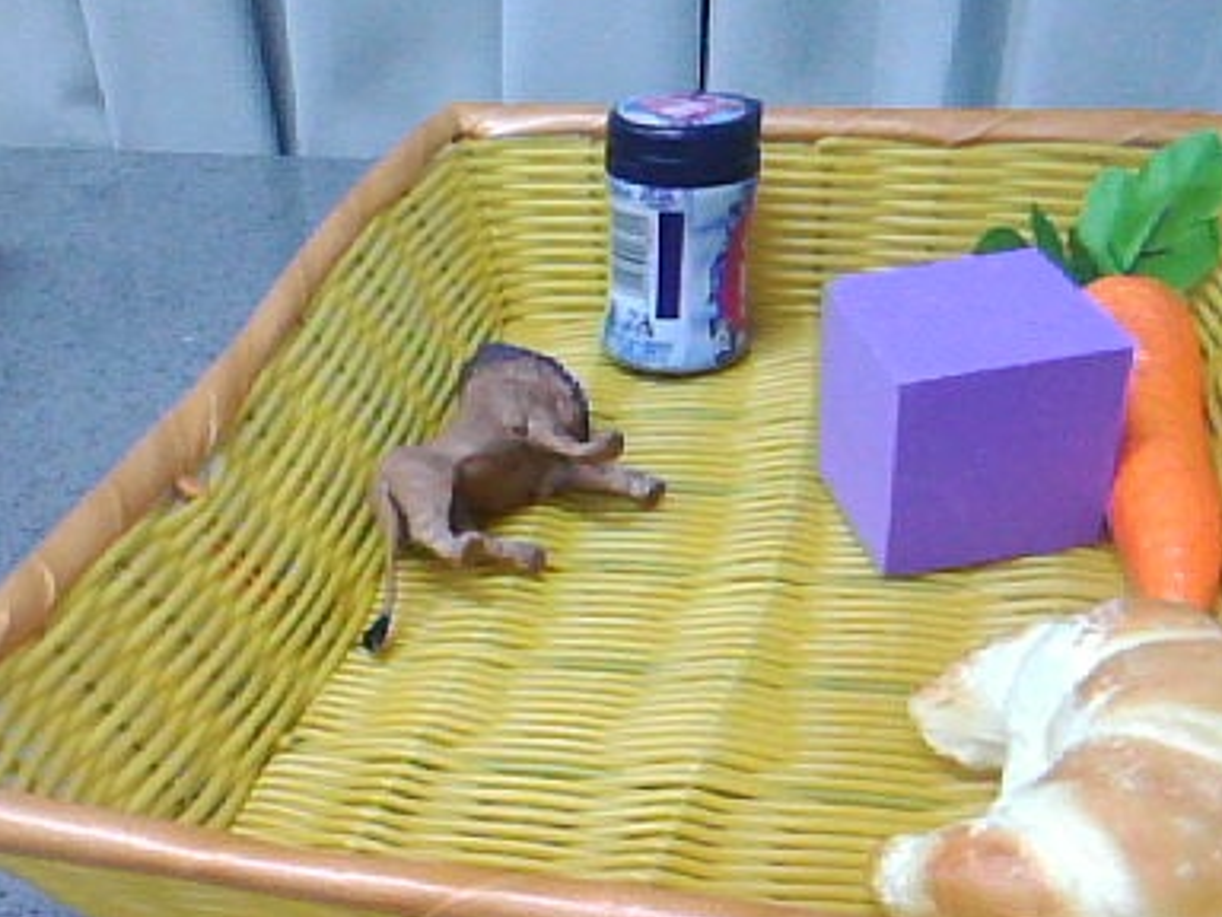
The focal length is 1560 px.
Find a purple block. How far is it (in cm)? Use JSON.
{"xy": [972, 374], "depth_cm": 38.2}
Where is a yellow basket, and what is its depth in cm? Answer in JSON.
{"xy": [638, 756], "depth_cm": 36.2}
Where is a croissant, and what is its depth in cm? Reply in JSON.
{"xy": [1185, 765], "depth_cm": 27.6}
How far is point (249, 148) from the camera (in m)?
0.737
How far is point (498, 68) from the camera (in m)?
0.696
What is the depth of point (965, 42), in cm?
64.8
